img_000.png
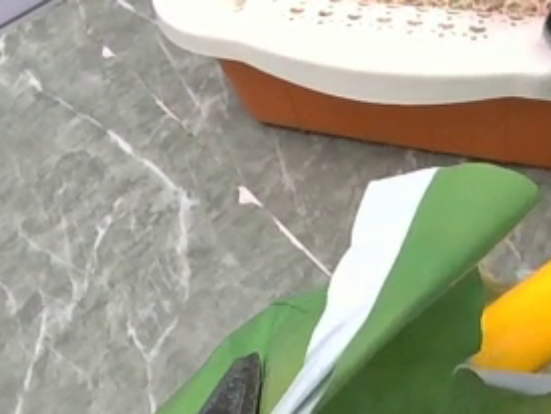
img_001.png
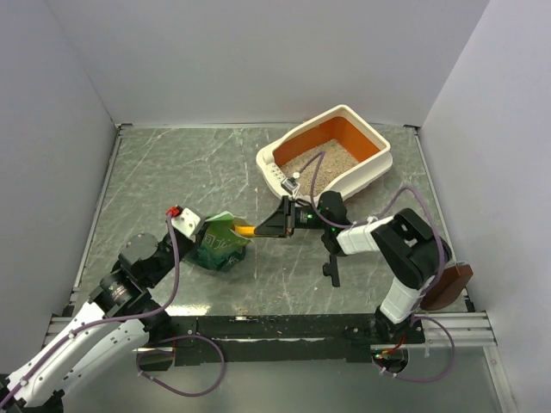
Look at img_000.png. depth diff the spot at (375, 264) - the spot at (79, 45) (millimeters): -504
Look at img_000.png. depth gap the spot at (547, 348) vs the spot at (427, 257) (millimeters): 83
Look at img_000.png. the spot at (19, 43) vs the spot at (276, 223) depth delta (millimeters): 166
